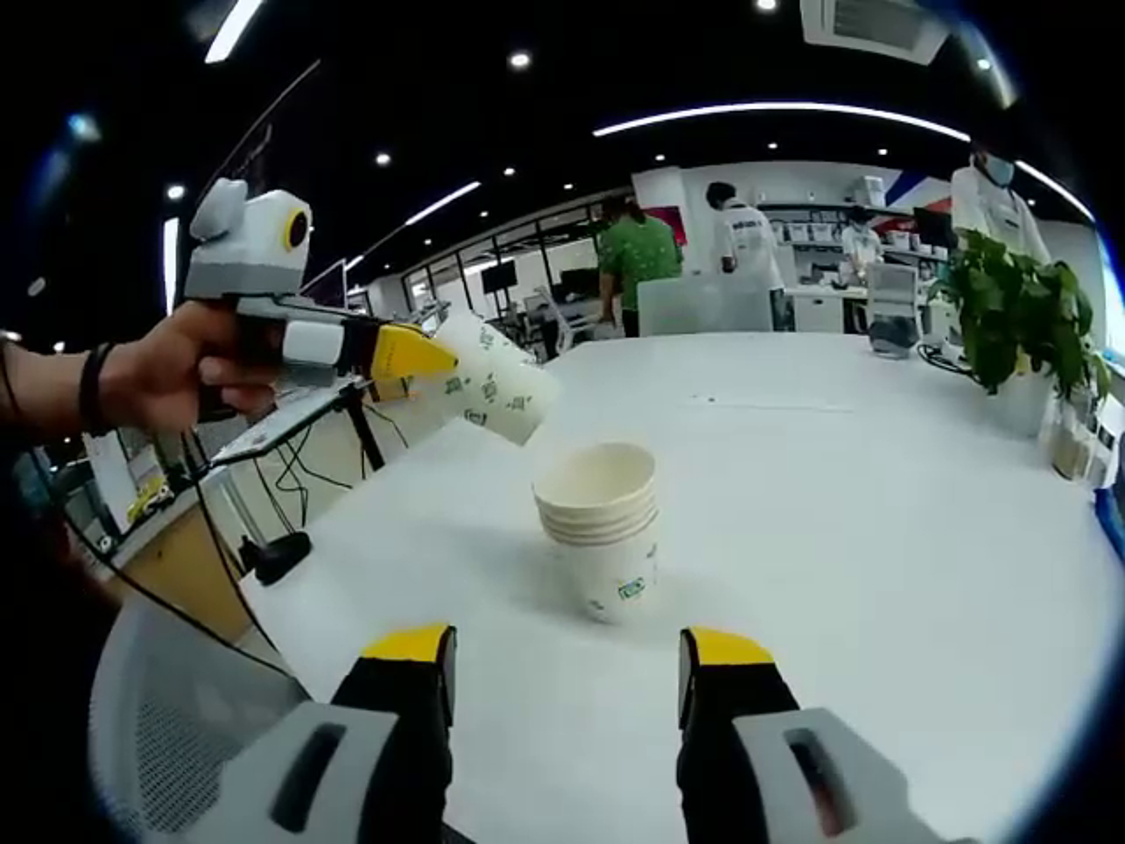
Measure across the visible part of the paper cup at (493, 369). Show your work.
Real span ≈ 5.5 cm
Edge pixels: (462, 415), (512, 343)
Apparent span = √((512 − 462)² + (415 − 343)²) = 88 px
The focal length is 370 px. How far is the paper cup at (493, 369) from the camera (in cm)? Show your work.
Depth = focal length × real span / apparent span = 370 × 5.5 / 88 = 23.1 cm
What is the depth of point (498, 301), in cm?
414.9
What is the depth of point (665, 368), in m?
0.76
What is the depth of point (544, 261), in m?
4.31
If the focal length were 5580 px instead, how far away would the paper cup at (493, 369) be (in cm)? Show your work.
Depth = focal length × real span / apparent span = 5580 × 5.5 / 88 = 348.8 cm
